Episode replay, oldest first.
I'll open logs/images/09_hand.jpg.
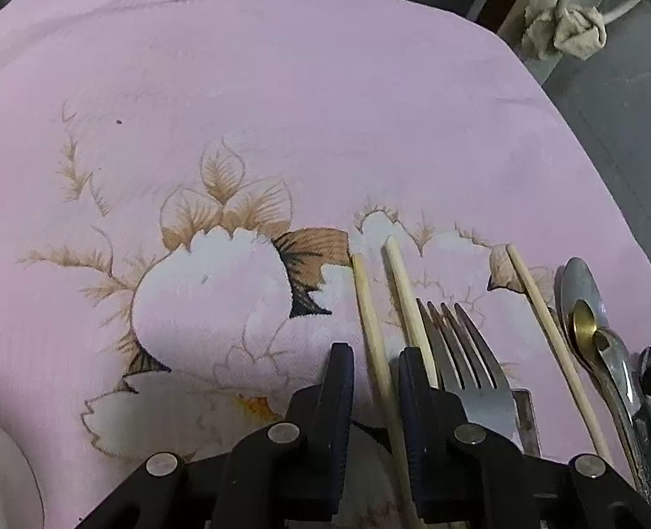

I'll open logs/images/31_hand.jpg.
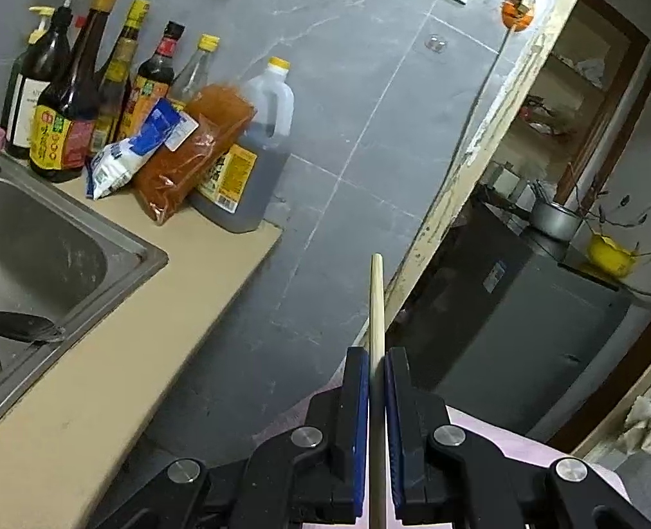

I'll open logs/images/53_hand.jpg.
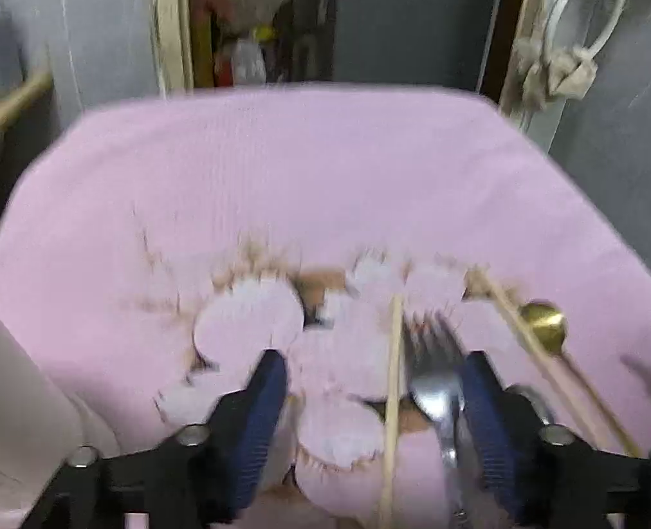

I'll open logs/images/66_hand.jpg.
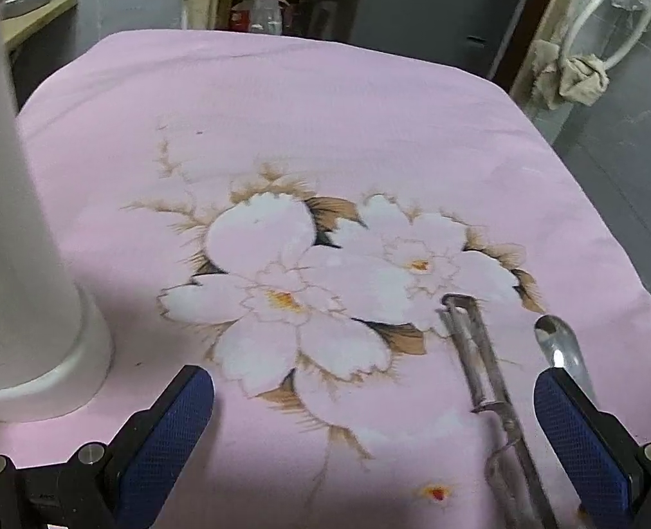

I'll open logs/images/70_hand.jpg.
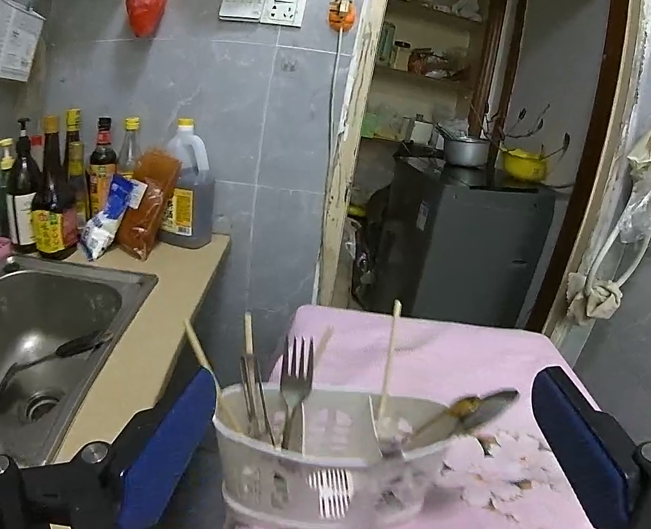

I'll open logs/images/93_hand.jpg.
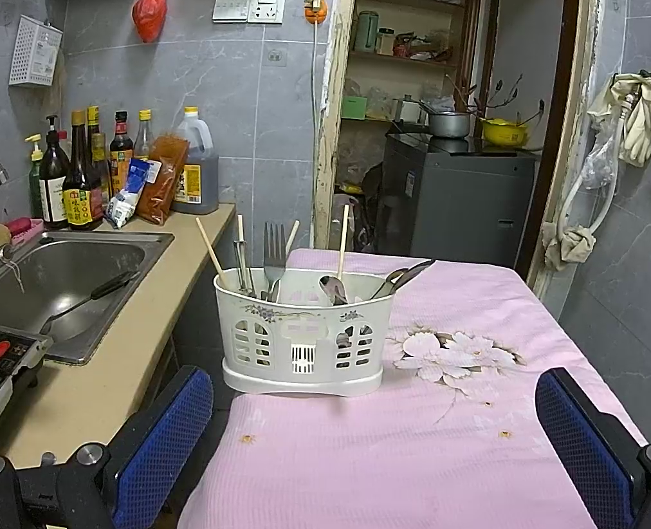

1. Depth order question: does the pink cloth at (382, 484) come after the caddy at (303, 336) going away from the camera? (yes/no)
no
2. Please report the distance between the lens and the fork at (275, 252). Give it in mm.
418
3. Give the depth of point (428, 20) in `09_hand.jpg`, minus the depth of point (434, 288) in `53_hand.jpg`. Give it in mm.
83
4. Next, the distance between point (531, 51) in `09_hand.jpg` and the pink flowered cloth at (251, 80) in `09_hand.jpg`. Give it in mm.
668
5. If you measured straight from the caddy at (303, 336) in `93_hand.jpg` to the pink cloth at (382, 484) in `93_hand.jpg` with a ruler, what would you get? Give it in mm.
161
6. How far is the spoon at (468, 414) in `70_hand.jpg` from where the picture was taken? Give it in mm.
267
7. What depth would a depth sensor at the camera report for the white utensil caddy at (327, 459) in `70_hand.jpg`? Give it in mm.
245
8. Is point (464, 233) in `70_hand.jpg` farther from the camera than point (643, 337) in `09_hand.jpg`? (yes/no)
yes
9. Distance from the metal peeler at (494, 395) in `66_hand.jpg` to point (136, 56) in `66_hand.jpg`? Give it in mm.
358
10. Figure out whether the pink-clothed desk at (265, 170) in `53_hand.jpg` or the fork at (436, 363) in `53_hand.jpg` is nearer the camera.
fork
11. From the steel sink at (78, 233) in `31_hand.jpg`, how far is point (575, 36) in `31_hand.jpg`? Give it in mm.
2179
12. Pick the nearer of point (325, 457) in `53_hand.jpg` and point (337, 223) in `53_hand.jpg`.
point (325, 457) in `53_hand.jpg`
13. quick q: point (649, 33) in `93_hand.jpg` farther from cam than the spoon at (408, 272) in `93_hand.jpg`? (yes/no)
yes
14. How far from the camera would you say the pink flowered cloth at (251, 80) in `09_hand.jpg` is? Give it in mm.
177
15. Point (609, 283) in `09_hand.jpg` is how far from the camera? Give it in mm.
177
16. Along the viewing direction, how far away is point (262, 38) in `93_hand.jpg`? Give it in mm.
821
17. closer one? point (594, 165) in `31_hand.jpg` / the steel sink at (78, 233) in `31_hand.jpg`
steel sink at (78, 233) in `31_hand.jpg`
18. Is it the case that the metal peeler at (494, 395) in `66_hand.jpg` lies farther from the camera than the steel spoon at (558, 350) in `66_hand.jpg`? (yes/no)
no
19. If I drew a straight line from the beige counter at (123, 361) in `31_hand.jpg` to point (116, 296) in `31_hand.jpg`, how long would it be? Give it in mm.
82
